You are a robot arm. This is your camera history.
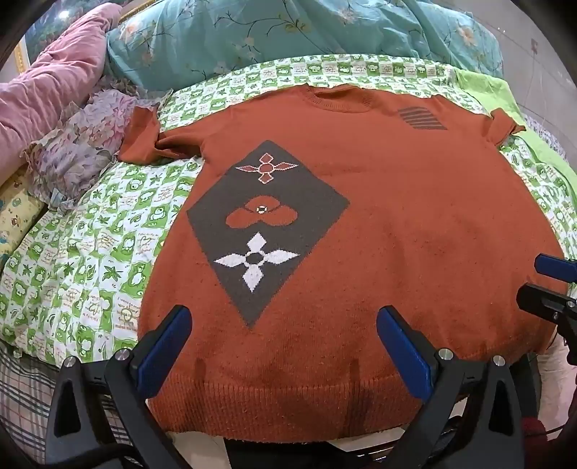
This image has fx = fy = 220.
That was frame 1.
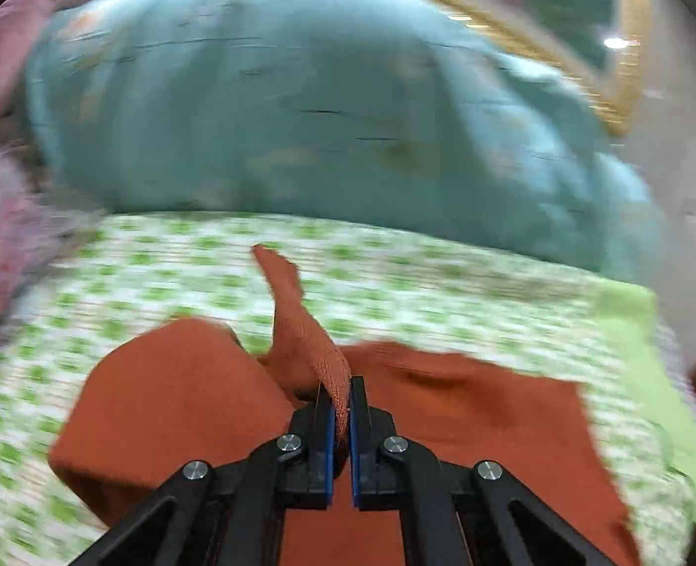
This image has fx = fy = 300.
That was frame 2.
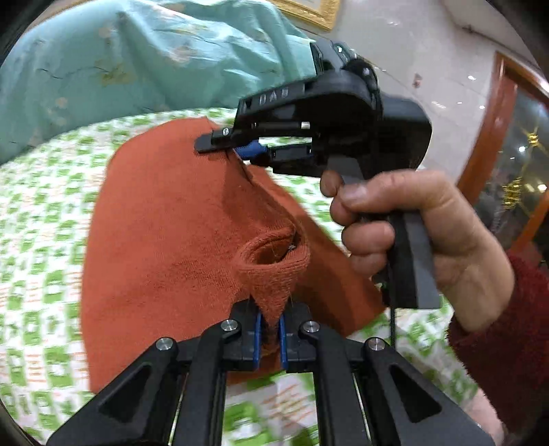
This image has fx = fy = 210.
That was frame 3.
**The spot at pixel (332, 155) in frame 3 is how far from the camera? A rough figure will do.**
roughly 13 centimetres

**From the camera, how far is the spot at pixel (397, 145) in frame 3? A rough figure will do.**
roughly 11 centimetres

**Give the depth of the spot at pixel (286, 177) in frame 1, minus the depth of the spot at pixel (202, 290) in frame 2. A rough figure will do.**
-5 centimetres

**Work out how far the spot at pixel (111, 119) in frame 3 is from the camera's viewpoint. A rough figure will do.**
roughly 30 centimetres

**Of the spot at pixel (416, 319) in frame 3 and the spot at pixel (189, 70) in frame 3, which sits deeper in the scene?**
the spot at pixel (189, 70) in frame 3

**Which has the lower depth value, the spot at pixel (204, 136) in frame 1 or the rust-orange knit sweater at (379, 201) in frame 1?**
the rust-orange knit sweater at (379, 201) in frame 1

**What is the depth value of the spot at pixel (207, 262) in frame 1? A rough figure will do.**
roughly 20 centimetres

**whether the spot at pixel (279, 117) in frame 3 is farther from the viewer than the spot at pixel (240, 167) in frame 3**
no

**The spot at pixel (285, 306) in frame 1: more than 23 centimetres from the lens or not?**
no

